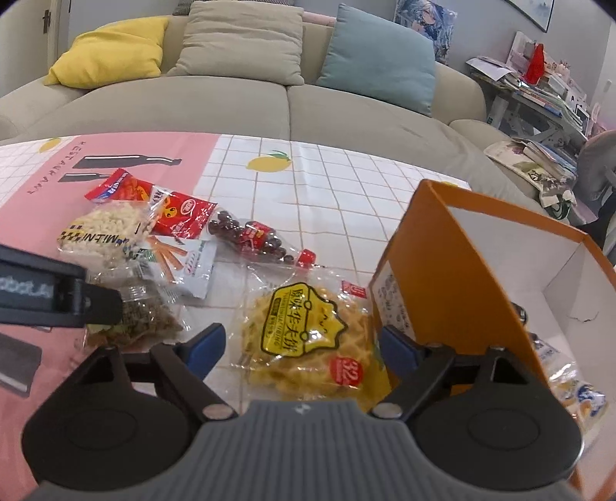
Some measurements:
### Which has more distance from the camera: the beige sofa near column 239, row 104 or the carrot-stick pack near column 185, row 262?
The beige sofa

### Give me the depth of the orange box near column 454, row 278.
About 0.134 m

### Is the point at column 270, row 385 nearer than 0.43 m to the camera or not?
Yes

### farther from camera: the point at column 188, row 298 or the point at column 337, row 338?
The point at column 188, row 298

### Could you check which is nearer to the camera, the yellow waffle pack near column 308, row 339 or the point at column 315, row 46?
The yellow waffle pack near column 308, row 339

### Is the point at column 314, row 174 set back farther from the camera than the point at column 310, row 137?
No

